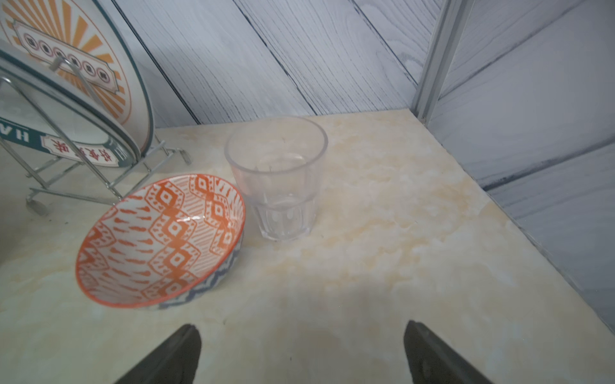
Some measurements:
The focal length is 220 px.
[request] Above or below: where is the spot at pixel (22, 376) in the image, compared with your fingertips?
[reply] In the image, the spot at pixel (22, 376) is below the fingertips.
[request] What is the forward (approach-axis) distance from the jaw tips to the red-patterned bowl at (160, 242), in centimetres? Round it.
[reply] 10 centimetres more.
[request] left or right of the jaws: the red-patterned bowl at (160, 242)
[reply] Easy: left.
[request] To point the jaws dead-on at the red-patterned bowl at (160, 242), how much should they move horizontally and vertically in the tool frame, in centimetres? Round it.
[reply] The gripper should go 13 centimetres left and 3 centimetres down.
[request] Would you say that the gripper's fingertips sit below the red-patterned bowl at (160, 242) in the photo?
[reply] Yes.
